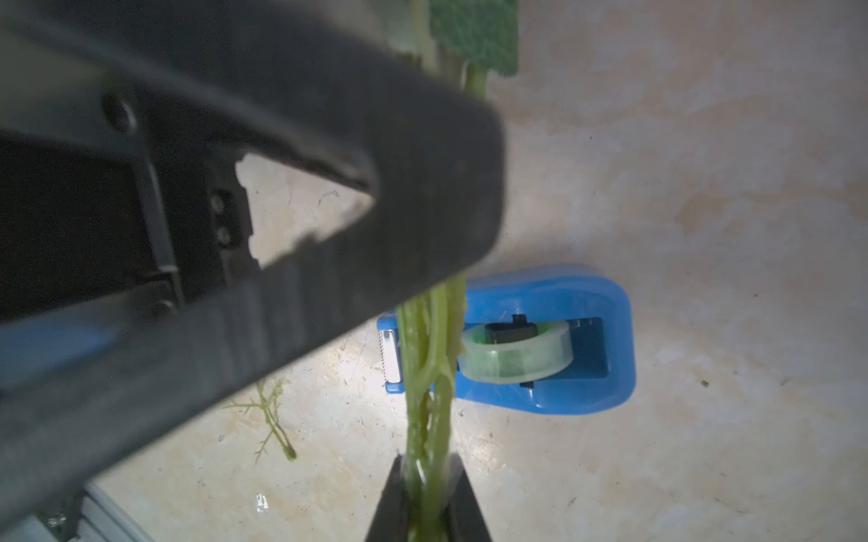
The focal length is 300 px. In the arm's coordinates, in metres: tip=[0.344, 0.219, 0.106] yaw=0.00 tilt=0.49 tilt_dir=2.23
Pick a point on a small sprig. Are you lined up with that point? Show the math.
Small sprig: at (269, 401)
Spot straight below the gripper: (479, 359)
Gap right in the picture ~ -0.161 m
Gap up in the picture ~ -0.048 m
Picture right, in the arm's axes = (cos(yaw), sin(yaw)) = (cos(0.00), sin(0.00)) = (1.000, 0.000)
Picture up, in the arm's axes = (-sin(yaw), cos(yaw)) = (0.000, 1.000)
Move = gap right * picture right + gap up * picture up = -0.161 * (1.000, 0.000) + (-0.048) * (0.000, 1.000) = (-0.161, -0.048) m
Goal = tip + move = (0.344, 0.219) + (-0.161, -0.048) = (0.183, 0.171) m
Length of the move = sqrt((-0.161)**2 + (-0.048)**2) = 0.168 m
Lined up (within 0.02 m)? 0.168 >= 0.02, so no
